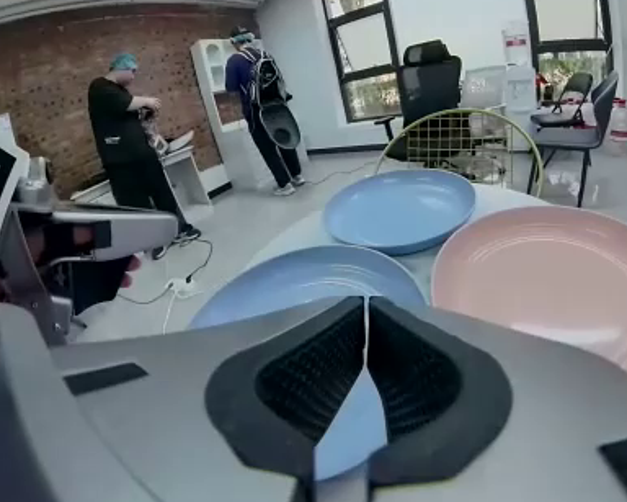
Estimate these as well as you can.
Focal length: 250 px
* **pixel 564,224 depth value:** 21 centimeters
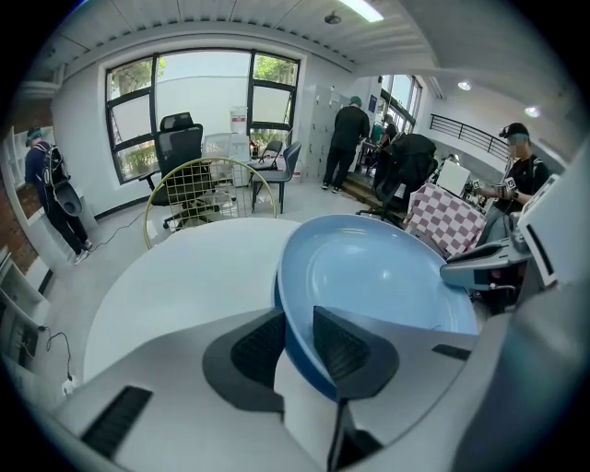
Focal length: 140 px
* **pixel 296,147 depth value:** 123 centimeters
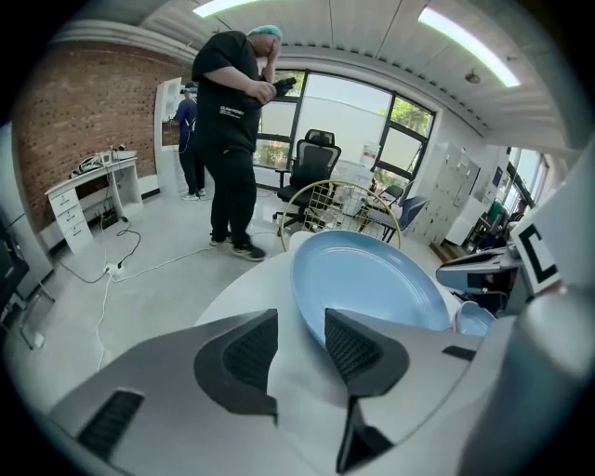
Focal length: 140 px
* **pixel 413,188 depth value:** 230 centimeters
